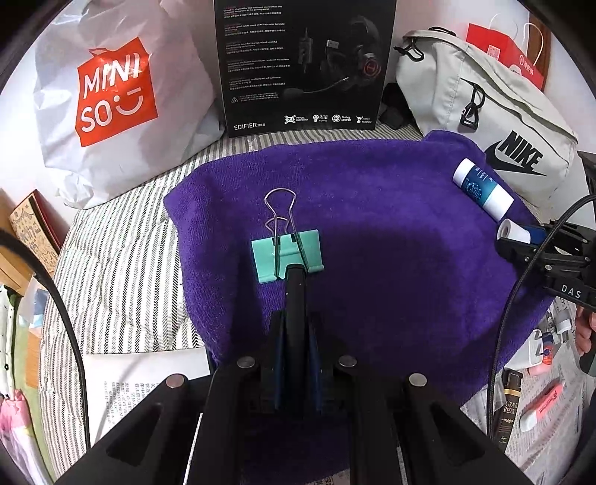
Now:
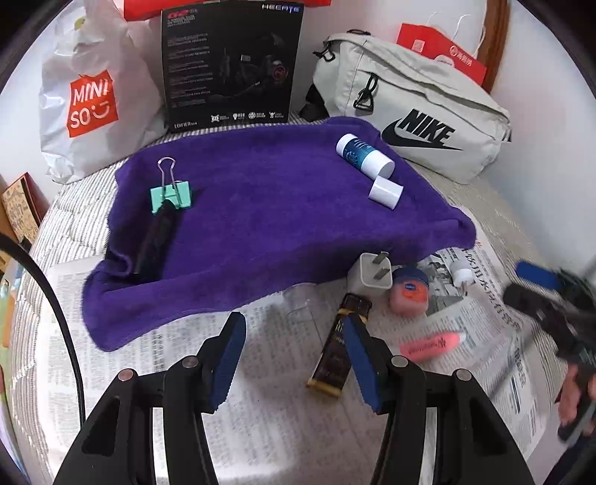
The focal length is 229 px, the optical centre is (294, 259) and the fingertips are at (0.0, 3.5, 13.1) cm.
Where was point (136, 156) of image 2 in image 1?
[198, 177]
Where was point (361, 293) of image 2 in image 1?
[522, 370]
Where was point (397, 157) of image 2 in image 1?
[508, 188]
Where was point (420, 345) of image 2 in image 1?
[543, 402]
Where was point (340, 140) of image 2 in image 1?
[459, 167]
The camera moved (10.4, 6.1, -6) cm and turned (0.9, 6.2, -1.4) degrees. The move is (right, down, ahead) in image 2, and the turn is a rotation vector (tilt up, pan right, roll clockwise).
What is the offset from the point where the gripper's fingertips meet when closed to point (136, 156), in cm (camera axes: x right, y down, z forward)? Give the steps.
In image 1: (198, 177)
Lens distortion: too large to triangulate
Depth ≈ 20.6 cm
Right of the camera ≈ -18.9 cm
Down from the camera ≈ -12.2 cm
From the fingertips = (right, down, depth) - fingertips = (-18.9, -12.2, 20.6) - (0.0, 3.5, 13.1) = (-18.9, -15.7, 7.5) cm
Is that point where the fingertips would close? no
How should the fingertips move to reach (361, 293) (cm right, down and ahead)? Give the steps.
In image 1: (522, 370)
Lens distortion: too large to triangulate
Depth ≈ 16.2 cm
Right of the camera ≈ 4.9 cm
Down from the camera ≈ 2.5 cm
From the fingertips = (right, down, depth) - fingertips = (4.9, 2.5, 16.2) - (0.0, 3.5, 13.1) = (4.9, -1.0, 3.1) cm
Is that point where the fingertips would close? no
